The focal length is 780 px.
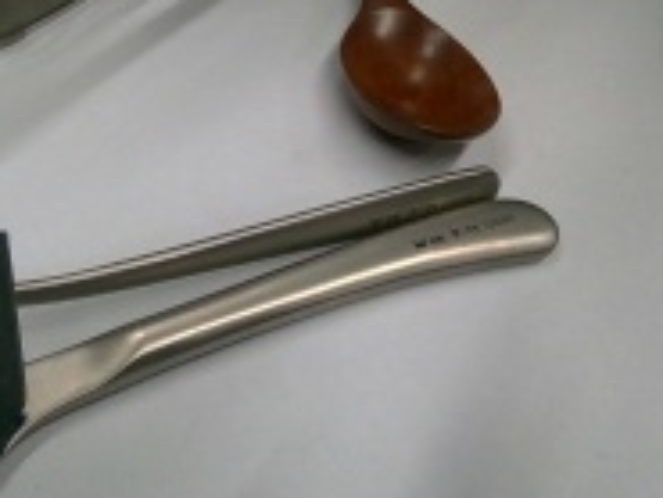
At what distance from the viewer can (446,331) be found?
0.570ft

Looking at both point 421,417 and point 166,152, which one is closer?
point 421,417

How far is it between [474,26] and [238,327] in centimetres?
14.7

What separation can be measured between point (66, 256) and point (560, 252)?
118 mm

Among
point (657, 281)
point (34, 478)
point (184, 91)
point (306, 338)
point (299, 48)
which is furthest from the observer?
point (299, 48)

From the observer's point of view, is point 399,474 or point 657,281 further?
point 657,281

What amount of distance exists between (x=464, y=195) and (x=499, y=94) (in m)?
0.04

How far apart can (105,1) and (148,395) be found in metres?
0.14

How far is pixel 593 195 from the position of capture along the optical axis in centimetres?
21.0

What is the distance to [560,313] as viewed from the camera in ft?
0.59

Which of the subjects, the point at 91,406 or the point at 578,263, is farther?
the point at 578,263

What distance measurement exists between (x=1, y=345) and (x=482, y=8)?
0.22 m

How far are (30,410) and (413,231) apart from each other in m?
0.09

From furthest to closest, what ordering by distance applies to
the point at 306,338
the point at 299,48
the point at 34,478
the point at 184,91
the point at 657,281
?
the point at 299,48 > the point at 184,91 > the point at 657,281 > the point at 306,338 > the point at 34,478

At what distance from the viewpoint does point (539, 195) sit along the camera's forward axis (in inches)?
8.16

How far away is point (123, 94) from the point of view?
0.688ft

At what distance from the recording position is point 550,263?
192 mm

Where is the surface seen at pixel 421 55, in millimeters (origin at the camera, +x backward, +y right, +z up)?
(-215, 25, 54)

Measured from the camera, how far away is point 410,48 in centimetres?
21.6

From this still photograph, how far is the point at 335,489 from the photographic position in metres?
0.15

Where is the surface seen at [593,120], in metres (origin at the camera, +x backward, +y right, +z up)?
(-0.232, 0.078, 0.039)

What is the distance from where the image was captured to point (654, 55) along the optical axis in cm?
26.1

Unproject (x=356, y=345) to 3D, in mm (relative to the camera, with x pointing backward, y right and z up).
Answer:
(-168, 5, -21)
